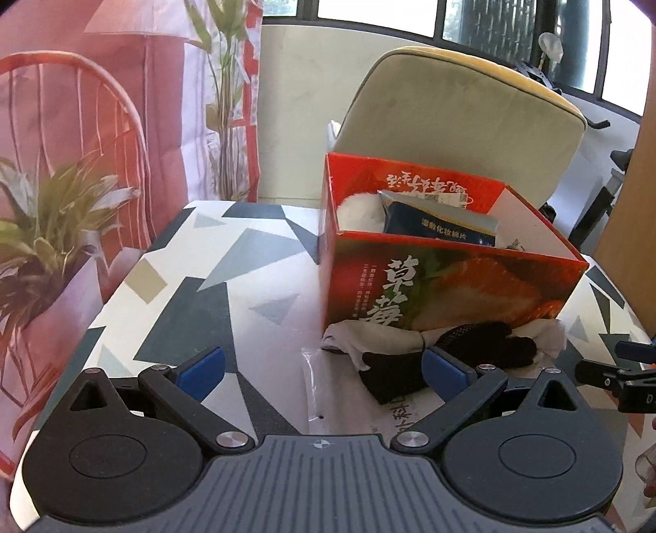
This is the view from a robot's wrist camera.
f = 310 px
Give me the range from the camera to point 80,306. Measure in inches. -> 11.1in
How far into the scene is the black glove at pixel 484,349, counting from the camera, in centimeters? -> 26.9cm
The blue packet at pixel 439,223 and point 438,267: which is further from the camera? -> The blue packet at pixel 439,223
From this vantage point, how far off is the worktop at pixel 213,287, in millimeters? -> 364mm
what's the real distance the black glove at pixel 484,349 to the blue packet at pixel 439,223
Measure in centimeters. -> 15.7cm
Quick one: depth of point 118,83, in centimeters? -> 25.6cm
